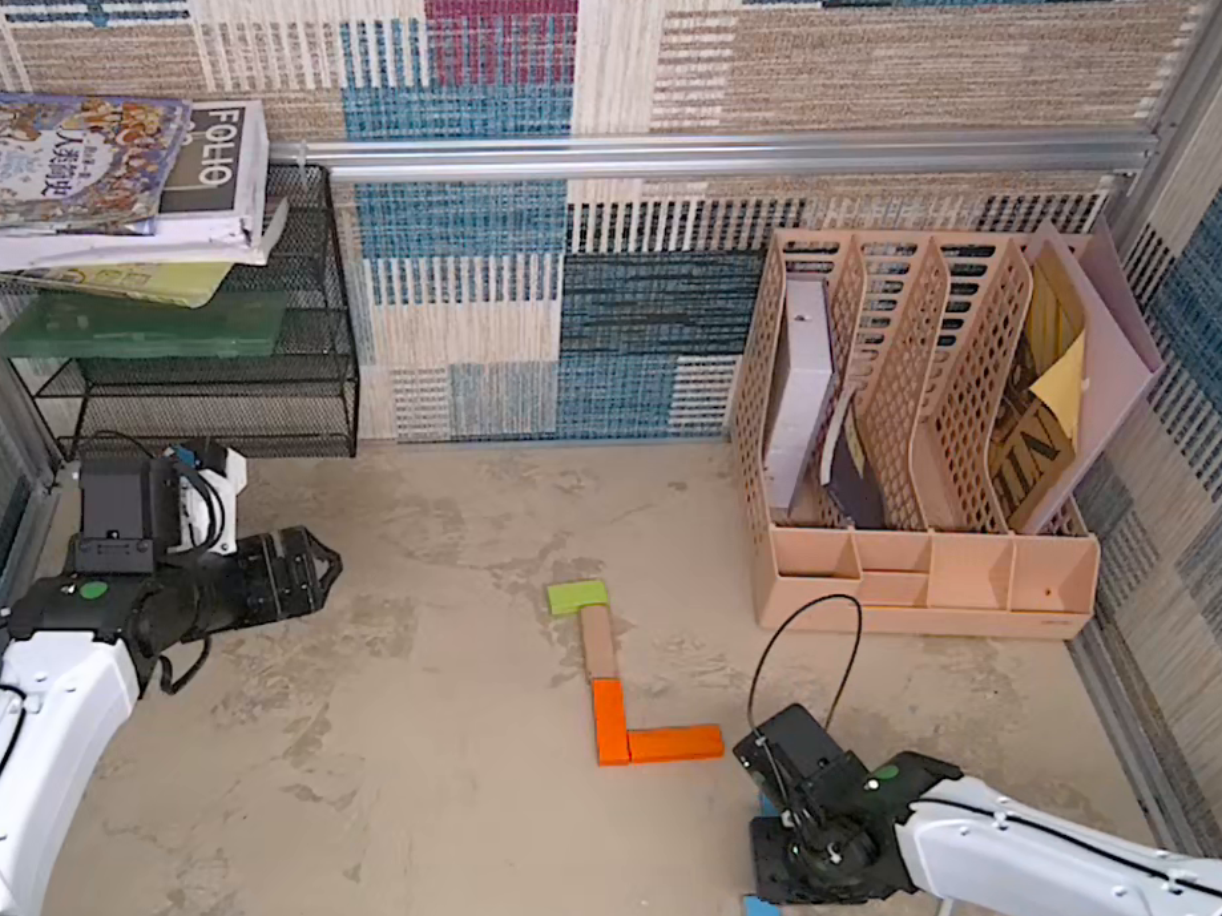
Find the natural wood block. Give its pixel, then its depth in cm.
(595, 618), 105.7 cm
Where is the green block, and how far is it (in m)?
(565, 598), 1.074 m
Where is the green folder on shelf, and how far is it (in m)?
(79, 323), 0.995 m
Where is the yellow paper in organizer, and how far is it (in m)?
(1061, 387), 0.914 m
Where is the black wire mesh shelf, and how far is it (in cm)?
(250, 352), 96.1 cm
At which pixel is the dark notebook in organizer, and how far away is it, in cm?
(863, 496), 112.5 cm
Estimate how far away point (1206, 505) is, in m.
0.941
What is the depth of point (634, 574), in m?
1.120
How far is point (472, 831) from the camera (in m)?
0.935
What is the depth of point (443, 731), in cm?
98.8
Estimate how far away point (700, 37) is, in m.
0.889
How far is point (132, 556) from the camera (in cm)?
64.1
